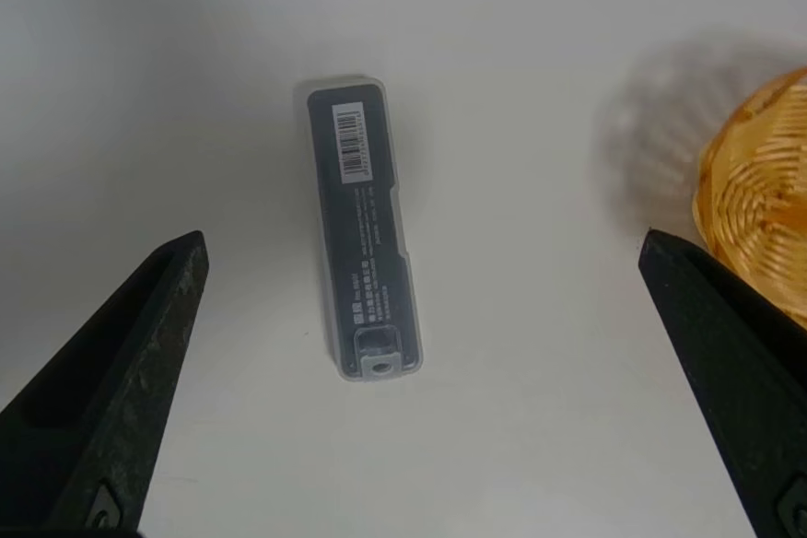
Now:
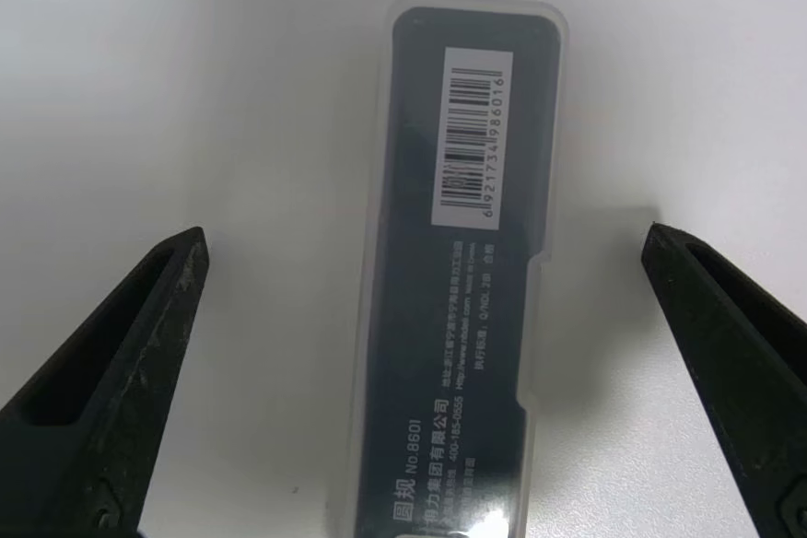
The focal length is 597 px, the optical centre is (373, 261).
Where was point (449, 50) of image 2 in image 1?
[333, 106]
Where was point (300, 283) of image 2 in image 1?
[288, 232]
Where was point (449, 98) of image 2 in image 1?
[338, 127]
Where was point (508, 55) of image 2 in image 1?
[360, 103]
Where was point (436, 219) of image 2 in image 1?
[344, 181]
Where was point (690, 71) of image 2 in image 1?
[451, 93]
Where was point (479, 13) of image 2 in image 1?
[343, 88]
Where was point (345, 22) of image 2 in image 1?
[284, 104]
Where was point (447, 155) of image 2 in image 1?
[343, 152]
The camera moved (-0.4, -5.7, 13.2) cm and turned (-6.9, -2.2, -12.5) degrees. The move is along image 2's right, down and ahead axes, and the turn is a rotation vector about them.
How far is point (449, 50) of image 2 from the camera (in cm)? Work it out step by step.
Same point in image 1: (333, 106)
Lens distortion: small
Corrected for the turn = (333, 106) rotated by (6.9, 2.2, 12.5) degrees = (399, 24)
Disparity in x = 399 - 449 = -50 px
Pixels from centre = 399 - 373 = 26 px
Depth = (focal length × move right - pixels from centre × move ahead) / disparity = (597 × (-0.4) - 26 × 13.2) / (-50) = (-238.8 - 343.2) / (-50) = -582 / (-50) = 11.6 cm
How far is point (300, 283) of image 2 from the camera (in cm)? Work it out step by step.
Same point in image 1: (288, 232)
Lens distortion: small
Corrected for the turn = (288, 232) rotated by (6.9, 2.2, 12.5) degrees = (326, 144)
Disparity in y = 144 - 283 = -139 px
Pixels from centre = 144 - 261 = -117 px
Depth = (focal length × move down - pixels from centre × move ahead) / disparity = (597 × (-5.7) - (-117) × 13.2) / (-139) = (-3402.9 - (-1544.4)) / (-139) = -1858.5 / (-139) = 13.4 cm
